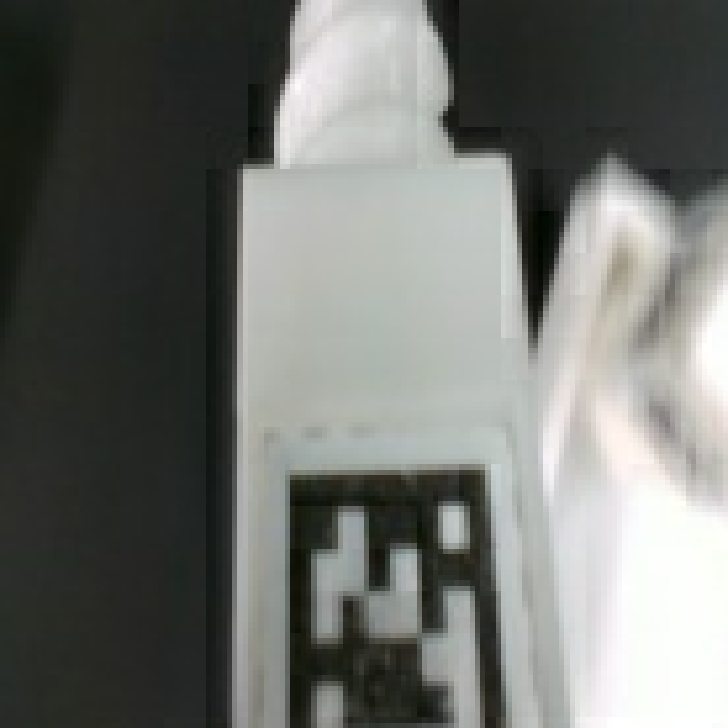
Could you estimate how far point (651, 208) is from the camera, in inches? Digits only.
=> 10.3
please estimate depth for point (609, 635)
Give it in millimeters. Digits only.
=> 257
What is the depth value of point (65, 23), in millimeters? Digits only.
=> 255
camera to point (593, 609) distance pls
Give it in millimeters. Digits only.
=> 256
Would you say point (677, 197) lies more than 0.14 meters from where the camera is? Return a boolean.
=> true
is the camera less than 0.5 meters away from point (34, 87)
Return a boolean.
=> true
